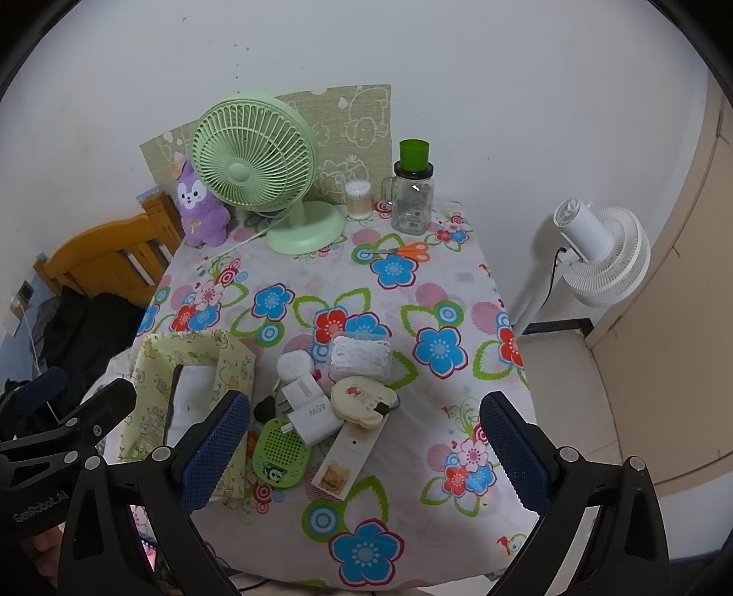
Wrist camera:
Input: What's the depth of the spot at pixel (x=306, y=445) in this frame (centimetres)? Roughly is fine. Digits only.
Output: 31
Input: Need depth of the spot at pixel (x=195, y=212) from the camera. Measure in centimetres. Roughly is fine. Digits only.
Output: 52
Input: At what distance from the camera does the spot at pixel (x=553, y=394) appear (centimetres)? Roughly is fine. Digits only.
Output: 104
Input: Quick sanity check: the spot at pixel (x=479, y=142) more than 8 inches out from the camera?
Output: yes
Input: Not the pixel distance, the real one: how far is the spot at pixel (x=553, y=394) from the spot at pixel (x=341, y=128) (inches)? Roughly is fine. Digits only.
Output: 51
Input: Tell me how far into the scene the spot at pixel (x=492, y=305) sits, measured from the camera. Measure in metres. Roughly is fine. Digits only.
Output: 0.44
